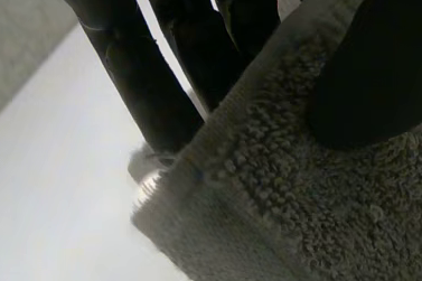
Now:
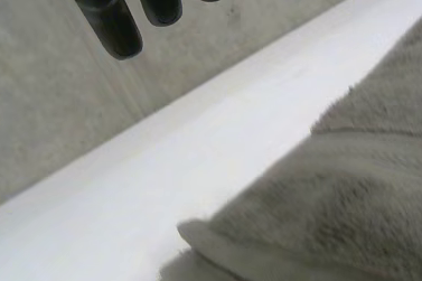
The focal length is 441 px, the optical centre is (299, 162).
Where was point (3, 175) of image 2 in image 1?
[52, 15]
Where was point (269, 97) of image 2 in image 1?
out of view
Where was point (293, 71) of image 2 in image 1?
out of view
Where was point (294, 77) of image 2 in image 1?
out of view
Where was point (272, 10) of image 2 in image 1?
out of view
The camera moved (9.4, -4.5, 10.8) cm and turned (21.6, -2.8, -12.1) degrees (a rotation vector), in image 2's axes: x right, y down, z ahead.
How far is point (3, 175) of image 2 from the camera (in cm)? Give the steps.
Match in image 1: (52, 15)
Lens distortion: small
With the camera's turn undone = (52, 15) rotated by (-21.6, 2.8, 12.1) degrees = (111, 145)
Disparity in x = 111 − 3 = 108 px
Pixels from centre = 111 − 299 = -188 px
Depth = (focal length × move right − pixels from centre × move ahead) ÷ disparity = (441 × 9.4 − (-188) × 10.8) ÷ 108 = (4145.4 − (-2030.4)) ÷ 108 = 6175.8 ÷ 108 = 57.2 cm
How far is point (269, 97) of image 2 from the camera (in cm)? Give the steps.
Match in image 1: out of view, so can't triangulate
Estimated depth ≈ 48.6 cm
